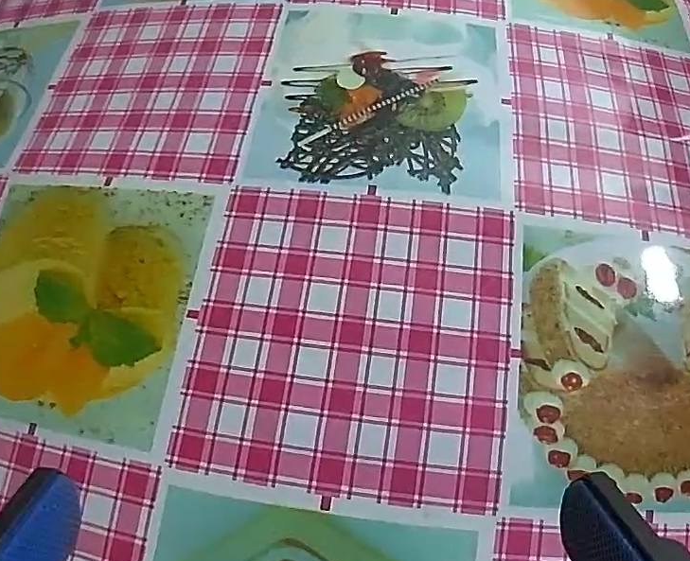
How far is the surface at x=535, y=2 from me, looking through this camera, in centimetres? 29.4cm
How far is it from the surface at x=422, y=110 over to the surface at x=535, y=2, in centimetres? 11.3cm
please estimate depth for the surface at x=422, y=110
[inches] 10.4in
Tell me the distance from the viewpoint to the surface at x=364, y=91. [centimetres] 27.1cm
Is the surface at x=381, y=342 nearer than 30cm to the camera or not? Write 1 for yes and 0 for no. 1
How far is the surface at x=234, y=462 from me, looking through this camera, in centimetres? 20.1cm
